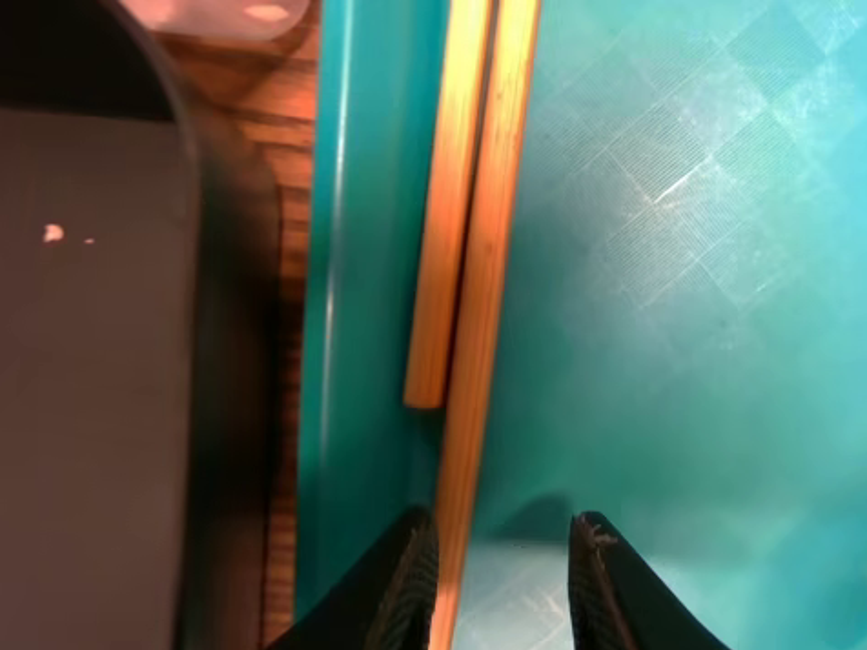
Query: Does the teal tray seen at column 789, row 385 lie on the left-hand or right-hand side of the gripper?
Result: right
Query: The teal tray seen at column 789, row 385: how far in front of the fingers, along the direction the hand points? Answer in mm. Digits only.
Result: 20
